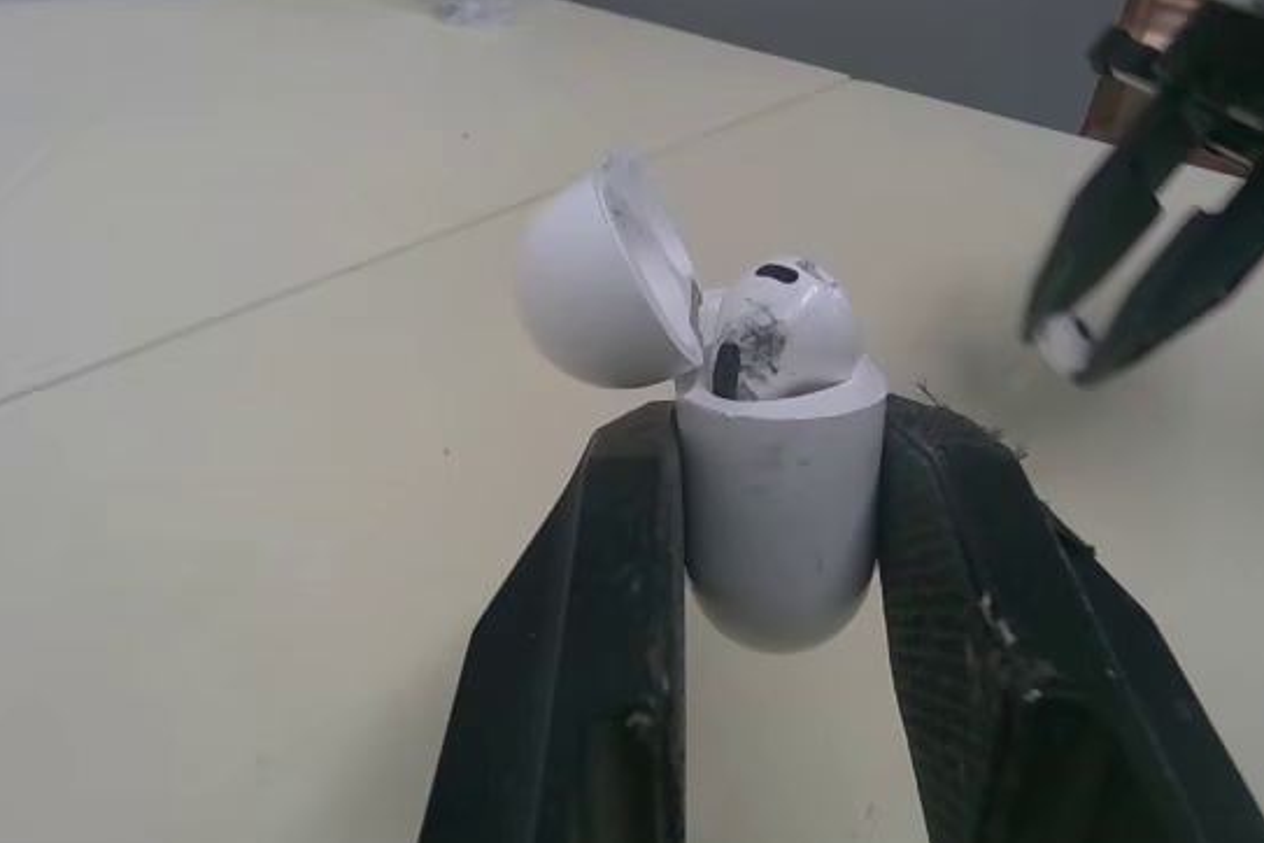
1. What is the 3D position of the lid relative to the camera, given as x, y, z in cm with axes x right, y down, z forward?
(-0.9, -0.6, 8.1)
2. Assuming the axes x right, y down, z forward, what is the location of the earbud in cm relative to the camera?
(0.7, -0.1, 7.8)
